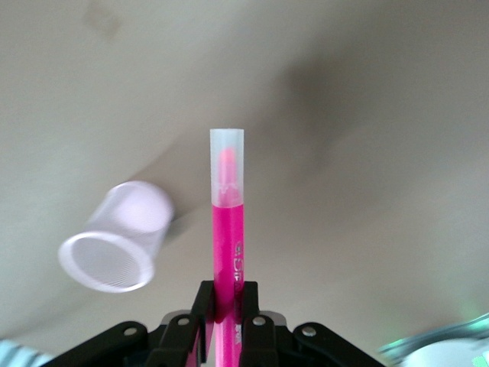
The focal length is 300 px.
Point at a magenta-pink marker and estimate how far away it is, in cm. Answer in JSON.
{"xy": [228, 230], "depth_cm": 13.6}
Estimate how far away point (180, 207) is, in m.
0.38
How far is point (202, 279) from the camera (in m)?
0.46
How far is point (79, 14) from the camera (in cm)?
25.7
